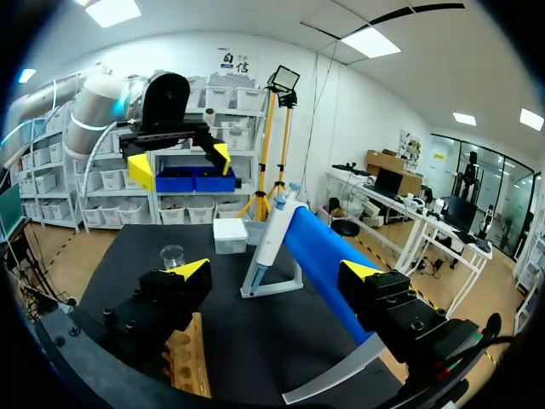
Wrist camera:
Q: What is the distance between the camera and the surface at [146, 107] in centimeters? A rough figure will do. Reply in plain English.
A: From where the picture was taken, the surface at [146, 107] is about 16 centimetres away.
Q: quick q: the pipette @ [272, 231] under 40 centimetres from the cam? Answer yes or no.
A: yes
Q: Which has the larger distance to the camera, the surface at [303, 172] or the surface at [149, 128]? Reply in plain English.
A: Ranking the surface at [303, 172] and the surface at [149, 128] by depth, the farther comes out as the surface at [303, 172].
Q: Tell me how far into the scene the surface at [221, 248] sits, measured from the camera. Use centimeters. A rough figure will do. Reply in plain English.
A: The surface at [221, 248] is at a depth of 54 centimetres.
Q: how far away is the surface at [146, 107] from the pipette @ [272, 231]
Use centimeters. A rough figure will do. Reply in plain English.
A: The surface at [146, 107] lies at a distance from the pipette @ [272, 231] of about 26 centimetres.
Q: distance from the surface at [422, 234] to the surface at [245, 85] in centimeters? A rough figure will do. Reply in plain English.
A: As the crow flies, the surface at [422, 234] to the surface at [245, 85] is 256 centimetres.
Q: How far is it from the surface at [149, 128] over to the surface at [303, 154] in centimeters? A rough figure will do. Reply in plain English.
A: The distance separating the surface at [149, 128] and the surface at [303, 154] is roughly 250 centimetres.
